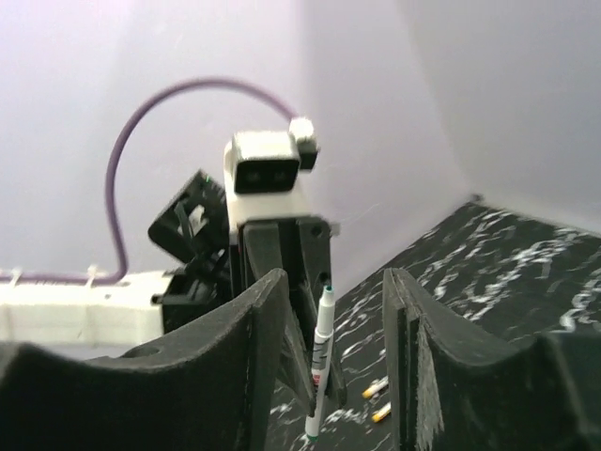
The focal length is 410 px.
> Where does the white pen near [325, 324] sit laterally compared with the fingertips (m)?
0.010 m left or so.
> Estimate the camera's range to the white pen near [325, 324]. Answer in m.
The white pen near [325, 324] sits about 0.238 m away.
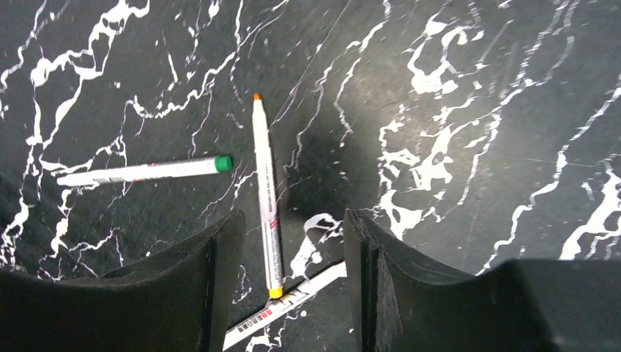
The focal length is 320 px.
> Where does the green cap sit laterally compared with the fingertips (m)?
0.046 m left or so.
> Estimate the camera's range to the pen near [270, 232]. Answer in m.
The pen near [270, 232] sits about 0.203 m away.
